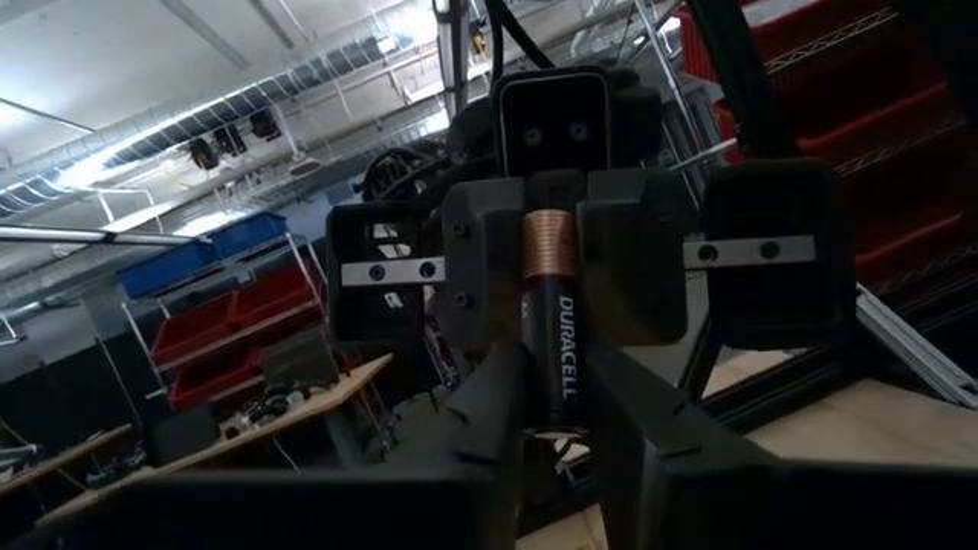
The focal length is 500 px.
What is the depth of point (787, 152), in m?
0.483
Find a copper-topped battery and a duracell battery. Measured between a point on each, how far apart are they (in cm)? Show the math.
Copper-topped battery: pixel (547, 226), depth ≈ 11.5 cm
Duracell battery: pixel (552, 295), depth ≈ 10.7 cm
Gap in the image plane ≈ 1.6 cm
Depth gap = 11.5 - 10.7 = 0.8 cm
Straight-line distance = √(gap in the image plane² + depth gap²) = √(1.6² + 0.8²) = 1.8 cm
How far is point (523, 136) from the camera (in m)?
0.205
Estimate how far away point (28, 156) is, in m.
3.475
